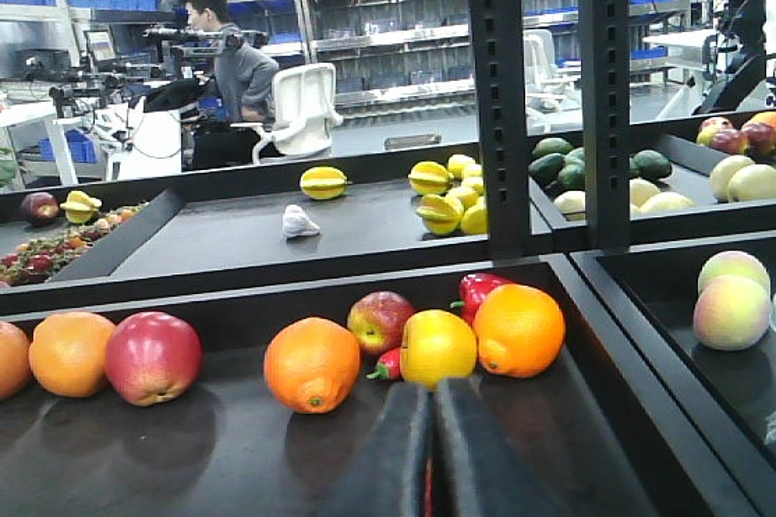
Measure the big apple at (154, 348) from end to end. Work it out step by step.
Physical size ~ 9.5 cm
Edge pixels: (154, 311), (154, 403)
Size in pixels = 403 - 311 = 92 px
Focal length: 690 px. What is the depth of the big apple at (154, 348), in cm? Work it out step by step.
Depth = focal length * physical size / size in pixels = 690 * 9.5 / 92 = 71.2 cm
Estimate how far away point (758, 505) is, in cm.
40.9
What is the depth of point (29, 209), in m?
1.51
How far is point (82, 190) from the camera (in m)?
1.55
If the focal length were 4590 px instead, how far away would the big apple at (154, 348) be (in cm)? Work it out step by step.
Depth = focal length * physical size / size in pixels = 4590 * 9.5 / 92 = 474.0 cm
